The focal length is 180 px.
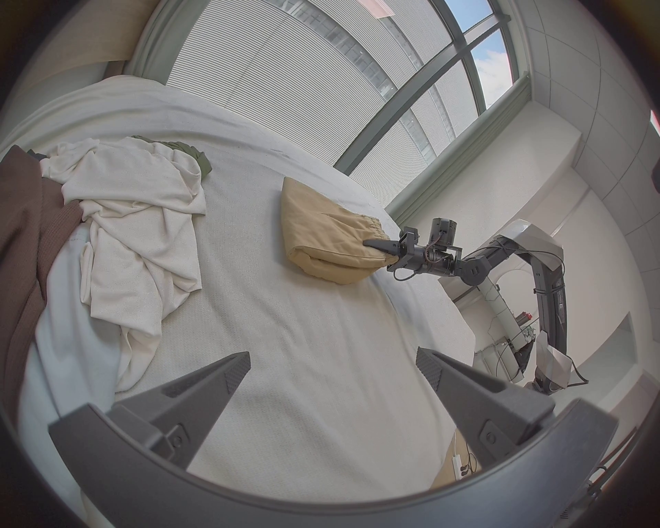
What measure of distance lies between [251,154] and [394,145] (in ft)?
4.43

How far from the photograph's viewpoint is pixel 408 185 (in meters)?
1.64

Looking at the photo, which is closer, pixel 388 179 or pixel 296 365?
pixel 296 365

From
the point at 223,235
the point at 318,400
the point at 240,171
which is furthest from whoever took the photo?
the point at 240,171

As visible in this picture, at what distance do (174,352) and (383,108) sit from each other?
1683mm

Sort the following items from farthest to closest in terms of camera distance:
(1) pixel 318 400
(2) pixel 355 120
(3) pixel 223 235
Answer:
(2) pixel 355 120 > (3) pixel 223 235 > (1) pixel 318 400

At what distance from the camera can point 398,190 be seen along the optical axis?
1.73m

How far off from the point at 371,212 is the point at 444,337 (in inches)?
26.41

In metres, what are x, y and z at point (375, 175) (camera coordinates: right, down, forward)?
(0.418, -0.805, 1.488)

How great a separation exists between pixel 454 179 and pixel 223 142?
219.4 cm

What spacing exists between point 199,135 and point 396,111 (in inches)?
52.84

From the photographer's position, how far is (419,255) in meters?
0.35

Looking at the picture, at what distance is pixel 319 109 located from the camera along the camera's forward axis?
960 mm

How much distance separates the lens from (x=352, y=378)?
0.21m

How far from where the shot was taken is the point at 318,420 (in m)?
0.14

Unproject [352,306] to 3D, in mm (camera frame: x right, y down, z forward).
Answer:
(40, 74, 306)

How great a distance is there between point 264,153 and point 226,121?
0.27 meters

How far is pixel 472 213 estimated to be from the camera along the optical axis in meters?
1.53

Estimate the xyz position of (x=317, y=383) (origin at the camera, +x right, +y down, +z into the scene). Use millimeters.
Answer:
(-14, 133, 176)

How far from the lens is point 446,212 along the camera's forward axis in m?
1.71

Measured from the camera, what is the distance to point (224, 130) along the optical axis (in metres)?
0.43

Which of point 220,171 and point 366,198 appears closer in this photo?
point 220,171

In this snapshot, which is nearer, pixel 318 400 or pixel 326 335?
pixel 318 400
